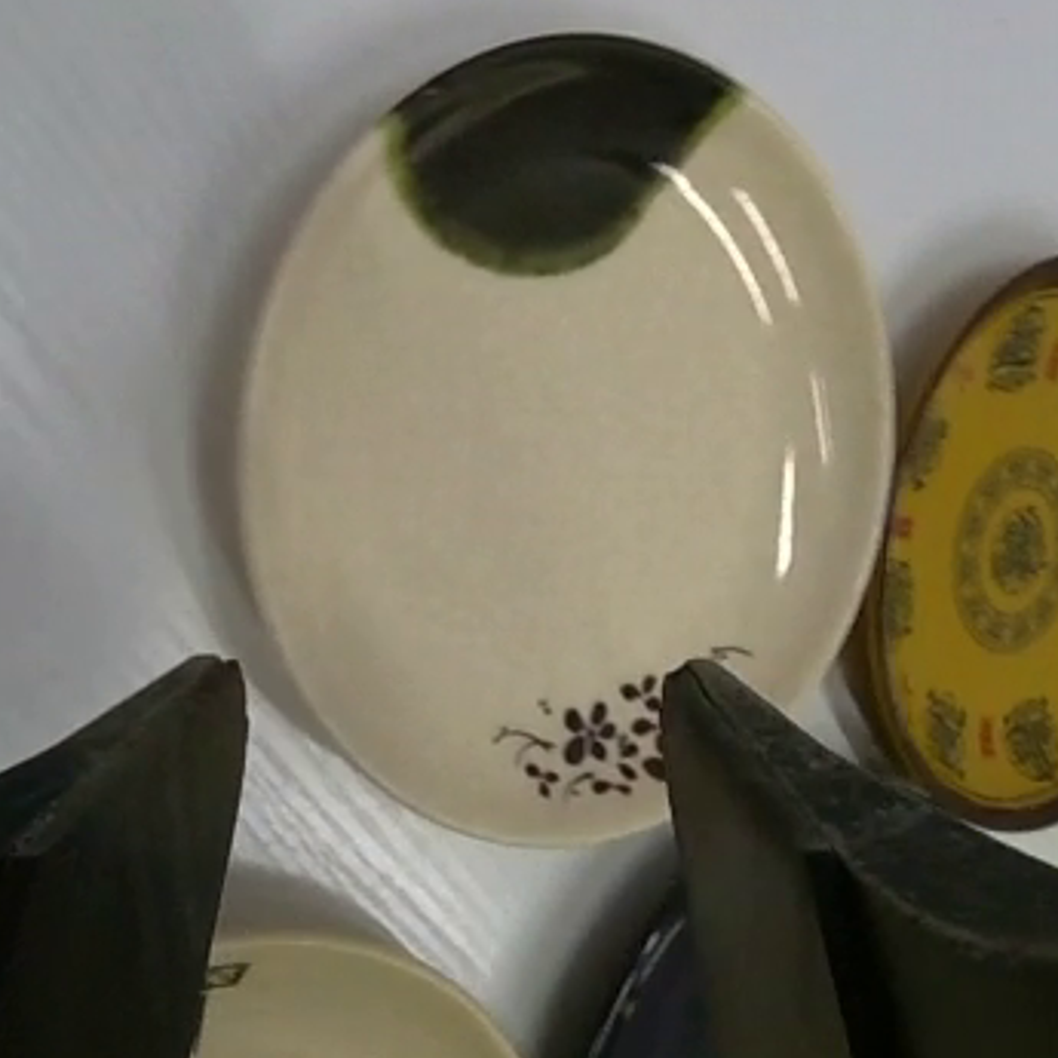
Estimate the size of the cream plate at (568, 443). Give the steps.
Physical size: about 15.4 cm
Edge pixels: (567, 38), (567, 841)
Size in the image = 841 - 38 = 803 px
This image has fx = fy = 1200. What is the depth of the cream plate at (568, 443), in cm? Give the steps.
Depth = focal length * physical size / size in the image = 1200 * 15.4 / 803 = 23.0 cm
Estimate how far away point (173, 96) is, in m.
0.19
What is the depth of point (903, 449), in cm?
28.5
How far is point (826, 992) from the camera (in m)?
0.09
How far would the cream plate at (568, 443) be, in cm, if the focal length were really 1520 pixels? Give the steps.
Depth = focal length * physical size / size in the image = 1520 * 15.4 / 803 = 29.2 cm
